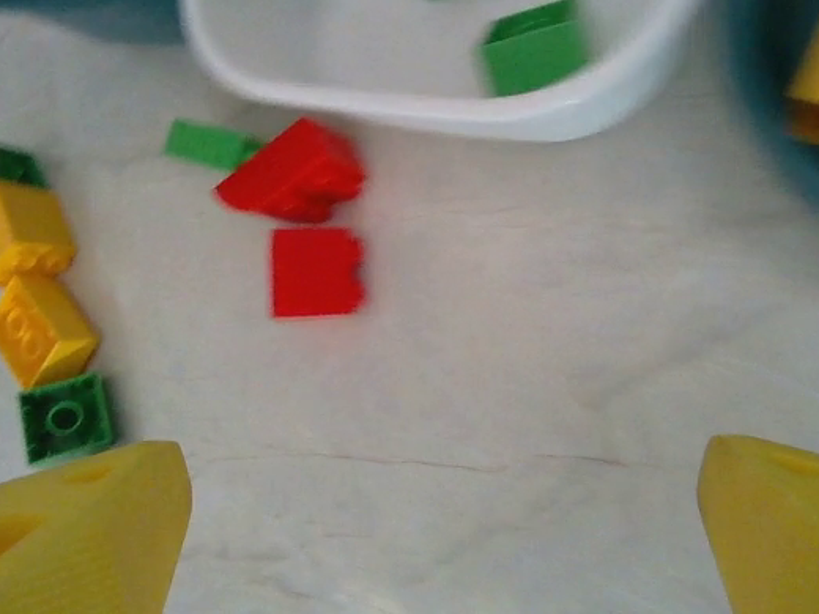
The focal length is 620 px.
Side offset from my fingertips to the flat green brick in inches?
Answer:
3.4 in left
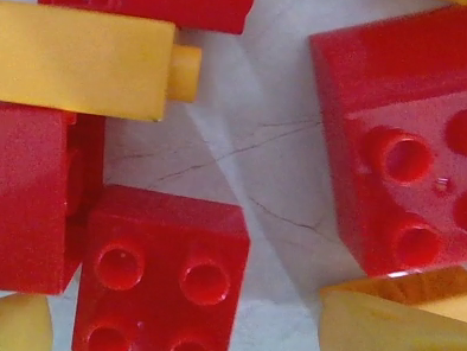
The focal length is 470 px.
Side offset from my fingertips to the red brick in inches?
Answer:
0.2 in left
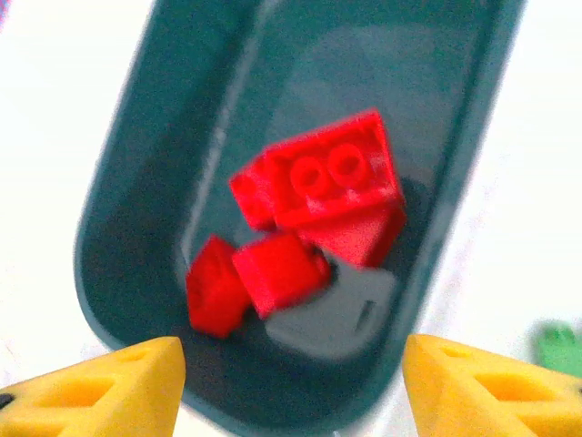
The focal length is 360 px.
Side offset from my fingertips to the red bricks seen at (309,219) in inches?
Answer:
0.3 in right
